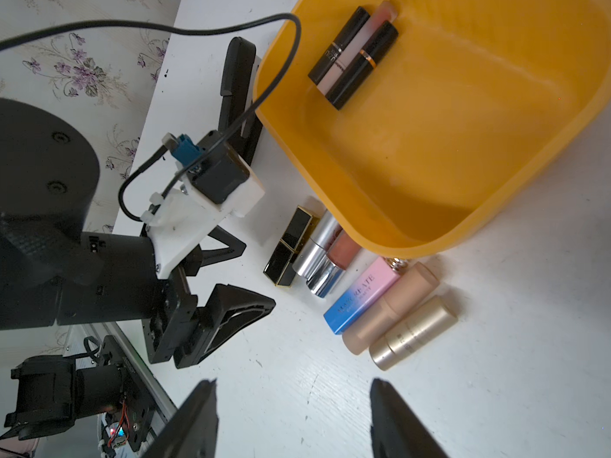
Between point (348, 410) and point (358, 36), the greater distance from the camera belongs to point (358, 36).
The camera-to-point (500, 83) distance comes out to 221 millimeters.
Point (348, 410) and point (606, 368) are 164 millimeters apart.
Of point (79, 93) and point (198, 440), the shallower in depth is point (198, 440).
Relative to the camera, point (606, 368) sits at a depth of 168 millimeters.
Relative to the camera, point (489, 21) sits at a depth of 210 millimeters.
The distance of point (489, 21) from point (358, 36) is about 111 millimeters.
